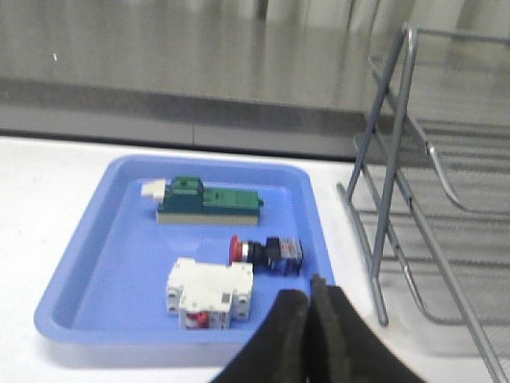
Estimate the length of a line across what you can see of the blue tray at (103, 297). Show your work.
Real size ≈ 26.1 cm
Opposite edges: (65, 250), (326, 250)
Size in pixels = 326 - 65 = 261 px
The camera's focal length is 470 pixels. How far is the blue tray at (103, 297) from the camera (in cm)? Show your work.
Depth = focal length × real size / size in pixels = 470 × 26.1 / 261 = 47.0 cm
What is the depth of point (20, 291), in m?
0.449
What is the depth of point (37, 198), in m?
0.572
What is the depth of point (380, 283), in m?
0.537
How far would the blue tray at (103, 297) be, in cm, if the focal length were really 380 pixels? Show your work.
Depth = focal length × real size / size in pixels = 380 × 26.1 / 261 = 38.0 cm
